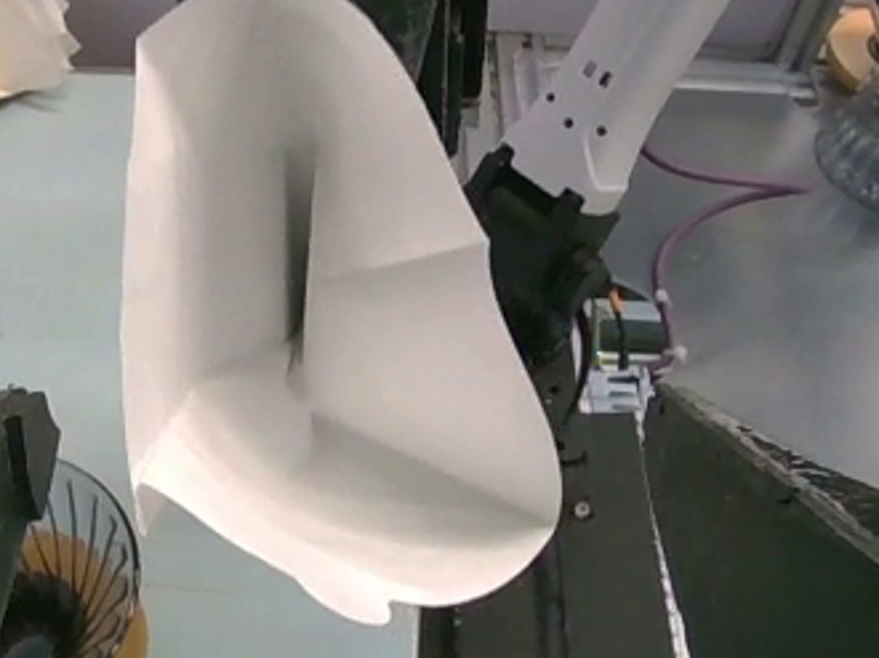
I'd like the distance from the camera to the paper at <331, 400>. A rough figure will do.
Along the camera's viewing axis, the paper at <331, 400> is 205 mm out.

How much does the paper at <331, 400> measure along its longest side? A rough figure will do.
The length of the paper at <331, 400> is about 113 mm.

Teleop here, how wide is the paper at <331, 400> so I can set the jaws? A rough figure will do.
In reality, the paper at <331, 400> is 68 mm wide.

